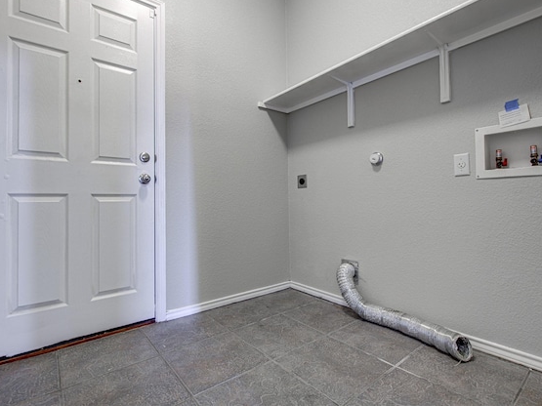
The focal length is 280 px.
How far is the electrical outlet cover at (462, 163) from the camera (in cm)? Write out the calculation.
Endpoints: (461, 153), (461, 176)
Actual size ≈ 12.2 cm
Apparent size = 176 - 153 = 23 px
Depth = focal length × actual size / apparent size = 280 × 12.2 / 23 = 148.5 cm
